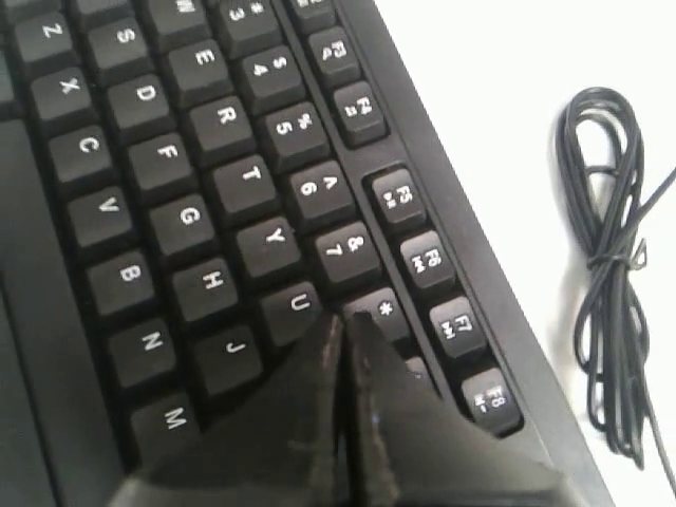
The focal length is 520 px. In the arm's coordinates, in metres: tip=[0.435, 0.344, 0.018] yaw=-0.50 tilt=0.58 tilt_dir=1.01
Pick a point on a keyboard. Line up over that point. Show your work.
Keyboard: at (191, 190)
Where the gripper would land: (340, 376)
Gap right in the image ≈ -0.042 m
Gap up in the image ≈ 0.049 m
Image right, in the arm's axes = (cos(yaw), sin(yaw)) = (cos(-0.50), sin(-0.50)) = (0.878, -0.479)
Image up, in the arm's axes = (-sin(yaw), cos(yaw)) = (0.479, 0.878)
Move = gap right × image right + gap up × image up = -0.042 × (0.878, -0.479) + 0.049 × (0.479, 0.878) = (-0.013, 0.063) m
Target = tip + move = (0.435, 0.344) + (-0.013, 0.063) = (0.422, 0.407) m
Length of the move = √((-0.013)² + 0.063²) = 0.064 m
Already lined up (within 0.02 m)? 0.064 ≥ 0.02, so no
